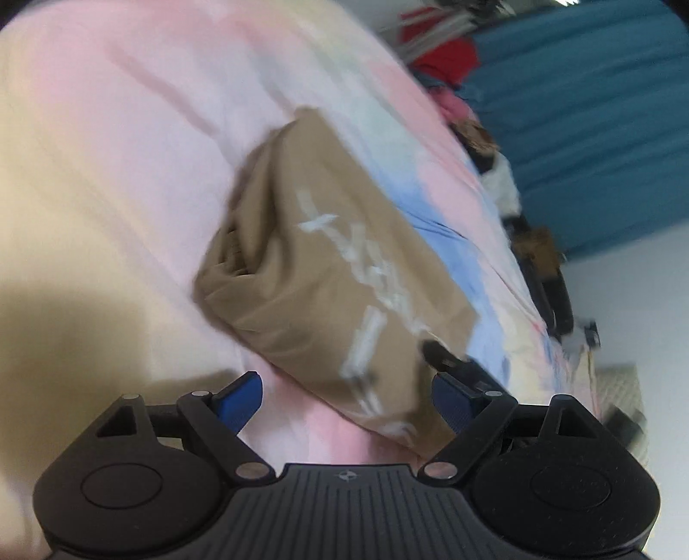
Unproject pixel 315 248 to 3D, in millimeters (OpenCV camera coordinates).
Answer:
(-15, -26, 169)

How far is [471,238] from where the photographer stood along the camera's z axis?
1.772ft

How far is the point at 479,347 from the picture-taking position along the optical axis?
439 mm

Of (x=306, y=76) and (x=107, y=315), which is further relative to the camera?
(x=306, y=76)

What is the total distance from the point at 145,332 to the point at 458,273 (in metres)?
0.42

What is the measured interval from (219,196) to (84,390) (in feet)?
0.43

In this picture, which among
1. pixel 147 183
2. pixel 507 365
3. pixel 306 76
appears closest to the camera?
pixel 147 183

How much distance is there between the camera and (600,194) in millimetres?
1452

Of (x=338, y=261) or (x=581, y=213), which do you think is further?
(x=581, y=213)

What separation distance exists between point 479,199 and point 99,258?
0.68 meters

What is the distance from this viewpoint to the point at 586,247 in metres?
1.77

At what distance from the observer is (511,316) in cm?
65.1

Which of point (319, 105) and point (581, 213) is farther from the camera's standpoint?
point (581, 213)

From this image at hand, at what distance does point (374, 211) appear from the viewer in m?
0.27

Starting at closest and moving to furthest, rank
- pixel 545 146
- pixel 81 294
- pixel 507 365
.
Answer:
pixel 81 294 → pixel 507 365 → pixel 545 146

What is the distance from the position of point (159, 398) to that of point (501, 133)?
1.92m

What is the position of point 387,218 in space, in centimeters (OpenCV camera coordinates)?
(3.9, -7.2, 28.5)

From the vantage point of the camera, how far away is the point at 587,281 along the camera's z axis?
1722mm

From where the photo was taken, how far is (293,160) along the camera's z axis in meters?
0.19

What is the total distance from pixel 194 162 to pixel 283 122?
0.345 feet

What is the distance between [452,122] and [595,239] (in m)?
1.39

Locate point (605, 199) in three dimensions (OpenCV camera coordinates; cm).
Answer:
(166.6, -62.9, 145.6)

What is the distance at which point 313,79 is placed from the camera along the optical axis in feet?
0.98
